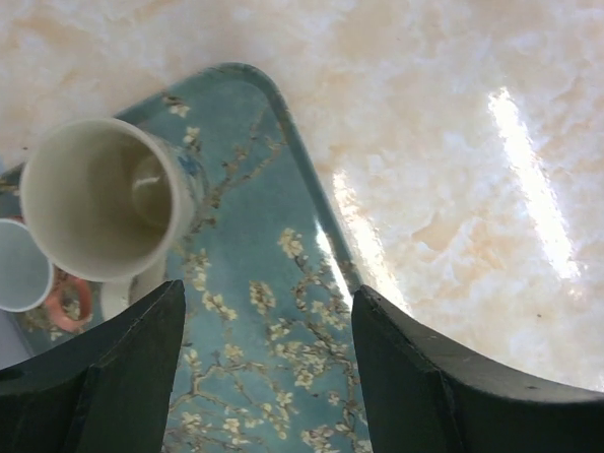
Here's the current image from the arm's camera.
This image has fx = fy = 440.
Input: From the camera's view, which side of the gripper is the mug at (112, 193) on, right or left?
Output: left
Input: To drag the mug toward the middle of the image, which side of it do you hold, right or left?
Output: right
